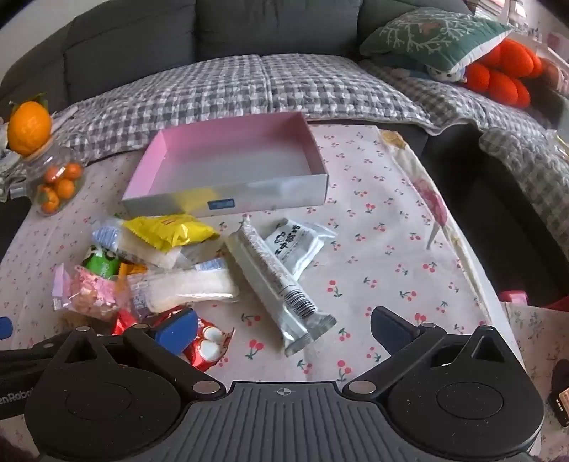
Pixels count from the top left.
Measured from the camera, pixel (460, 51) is 41.4 cm away.
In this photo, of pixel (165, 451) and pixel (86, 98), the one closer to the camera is pixel (165, 451).
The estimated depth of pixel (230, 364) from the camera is 20.1 cm.
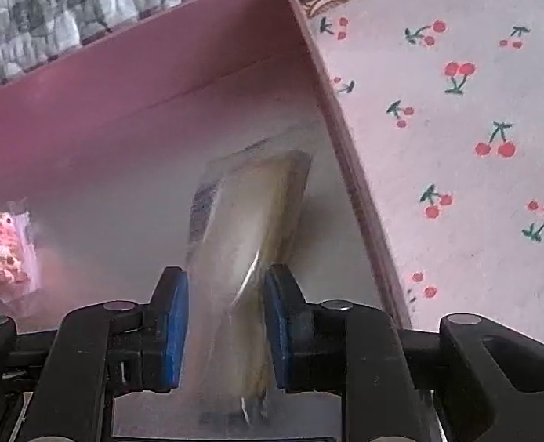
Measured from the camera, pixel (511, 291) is 16.8 cm away.
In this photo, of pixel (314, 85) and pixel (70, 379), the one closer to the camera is pixel (70, 379).
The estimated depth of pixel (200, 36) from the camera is 23.3 cm.
